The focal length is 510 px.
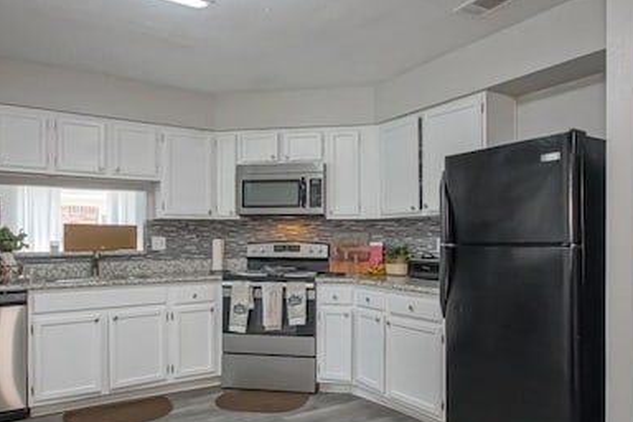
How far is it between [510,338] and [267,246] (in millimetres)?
2600

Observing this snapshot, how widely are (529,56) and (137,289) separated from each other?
3086 millimetres

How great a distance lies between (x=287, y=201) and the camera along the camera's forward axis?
4.30 m

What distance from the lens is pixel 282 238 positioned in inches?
183

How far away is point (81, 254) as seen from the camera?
13.8ft

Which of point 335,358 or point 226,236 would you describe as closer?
point 335,358

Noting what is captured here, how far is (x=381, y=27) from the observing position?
3.08 m

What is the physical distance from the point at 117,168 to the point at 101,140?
245mm

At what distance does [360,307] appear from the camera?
3778 millimetres

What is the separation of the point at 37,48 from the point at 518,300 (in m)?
3.42

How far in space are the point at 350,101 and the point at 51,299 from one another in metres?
2.71

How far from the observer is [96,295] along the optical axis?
145 inches

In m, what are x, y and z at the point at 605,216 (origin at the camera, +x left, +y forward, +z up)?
(-1.28, 2.18, -0.03)

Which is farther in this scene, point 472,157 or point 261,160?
point 261,160

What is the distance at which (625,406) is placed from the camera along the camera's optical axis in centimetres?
203

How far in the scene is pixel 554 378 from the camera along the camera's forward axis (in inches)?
85.8

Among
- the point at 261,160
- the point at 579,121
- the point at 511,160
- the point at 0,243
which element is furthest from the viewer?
the point at 261,160

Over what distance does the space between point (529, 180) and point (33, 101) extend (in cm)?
347

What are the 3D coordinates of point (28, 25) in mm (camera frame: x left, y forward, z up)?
(1714, 3127, 1109)

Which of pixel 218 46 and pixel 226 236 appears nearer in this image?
pixel 218 46

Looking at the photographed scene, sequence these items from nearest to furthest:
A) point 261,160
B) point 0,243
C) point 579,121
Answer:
point 579,121 < point 0,243 < point 261,160

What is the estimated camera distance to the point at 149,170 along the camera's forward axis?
4.24m

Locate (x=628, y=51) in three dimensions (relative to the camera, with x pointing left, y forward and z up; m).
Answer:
(-1.29, 2.04, 0.66)
